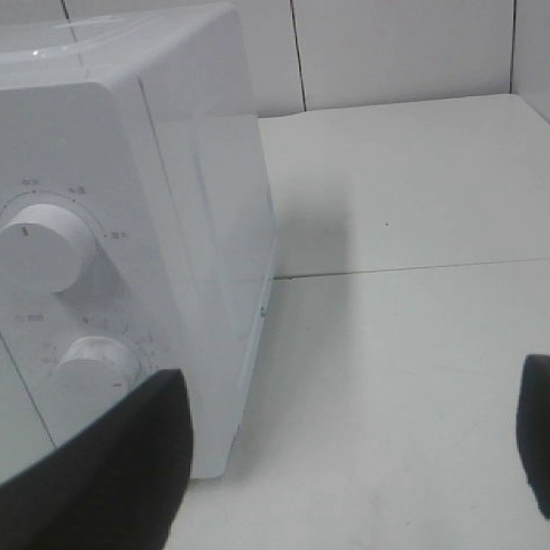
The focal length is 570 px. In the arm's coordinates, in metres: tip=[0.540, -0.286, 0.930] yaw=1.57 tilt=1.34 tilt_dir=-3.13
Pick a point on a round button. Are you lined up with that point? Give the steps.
Round button: pixel (46, 246)
Where the gripper would land, going straight down: below the image
Error right in the image: about -0.125 m
Error up in the image: about 0.127 m
Image right, in the arm's axes = (cos(yaw), sin(yaw)) = (cos(1.57), sin(1.57)) = (0.001, 1.000)
Image up, in the arm's axes = (-sin(yaw), cos(yaw)) = (-1.000, 0.001)
Move = error right * image right + error up * image up = -0.125 * (0.001, 1.000) + 0.127 * (-1.000, 0.001) = (-0.127, -0.125) m
Goal = tip + move = (0.540, -0.286) + (-0.127, -0.125) = (0.413, -0.411) m
Distance to move = sqrt((-0.127)^2 + (-0.125)^2) = 0.178 m
Lined up (within 0.02 m)? 0.178 >= 0.02, so no
